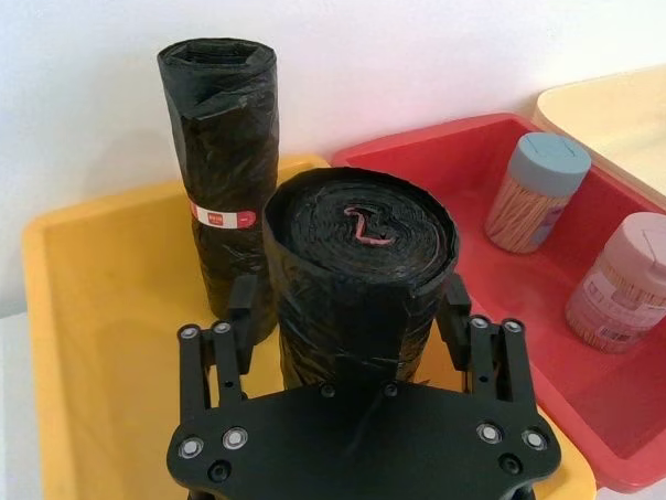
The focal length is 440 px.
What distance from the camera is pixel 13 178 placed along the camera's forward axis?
0.782 feet

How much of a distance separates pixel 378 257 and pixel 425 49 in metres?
0.243

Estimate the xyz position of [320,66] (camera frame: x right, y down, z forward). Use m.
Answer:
(-0.008, -0.117, 0.276)

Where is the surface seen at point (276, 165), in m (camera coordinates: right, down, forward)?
(-0.029, -0.043, 0.222)

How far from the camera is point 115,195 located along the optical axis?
0.269 m

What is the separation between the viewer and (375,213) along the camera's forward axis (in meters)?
0.123

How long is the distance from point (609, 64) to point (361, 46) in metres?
0.295

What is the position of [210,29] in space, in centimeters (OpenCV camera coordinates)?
(-6.7, -12.0, 23.4)

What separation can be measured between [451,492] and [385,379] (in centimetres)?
3.8

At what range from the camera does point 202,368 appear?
0.461ft

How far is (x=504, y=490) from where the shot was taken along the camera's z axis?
0.307 ft

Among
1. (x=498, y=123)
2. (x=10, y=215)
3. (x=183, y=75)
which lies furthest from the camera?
(x=498, y=123)

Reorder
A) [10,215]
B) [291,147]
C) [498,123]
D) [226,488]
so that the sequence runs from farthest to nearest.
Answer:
[498,123], [291,147], [10,215], [226,488]

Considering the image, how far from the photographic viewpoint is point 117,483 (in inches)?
8.23

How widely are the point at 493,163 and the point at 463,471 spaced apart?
0.348 m

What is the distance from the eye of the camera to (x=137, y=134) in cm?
25.2

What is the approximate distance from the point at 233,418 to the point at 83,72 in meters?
0.201

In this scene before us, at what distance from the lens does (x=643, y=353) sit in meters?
0.295

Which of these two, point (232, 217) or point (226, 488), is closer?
point (226, 488)

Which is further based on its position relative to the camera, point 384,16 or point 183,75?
point 384,16

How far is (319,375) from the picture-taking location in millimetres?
132

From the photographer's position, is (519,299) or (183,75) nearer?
(183,75)

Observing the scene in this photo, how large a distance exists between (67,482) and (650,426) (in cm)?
30.4
